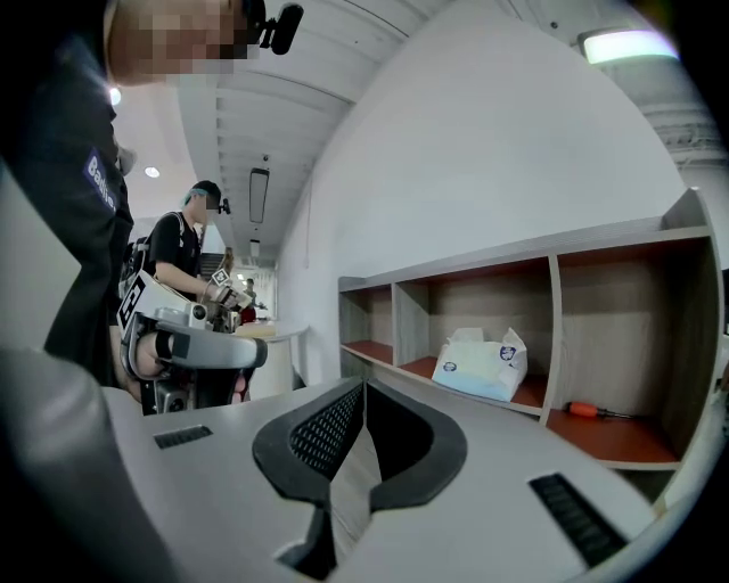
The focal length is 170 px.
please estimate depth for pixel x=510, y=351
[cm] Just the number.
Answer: 21.0
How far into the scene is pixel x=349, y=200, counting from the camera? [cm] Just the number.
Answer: 94.0
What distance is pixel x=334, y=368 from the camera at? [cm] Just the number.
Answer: 102.6
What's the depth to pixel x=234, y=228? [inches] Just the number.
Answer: 120.0
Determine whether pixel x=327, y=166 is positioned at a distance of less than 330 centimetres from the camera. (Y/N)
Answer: Y
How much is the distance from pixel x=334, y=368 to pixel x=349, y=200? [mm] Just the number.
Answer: 1027
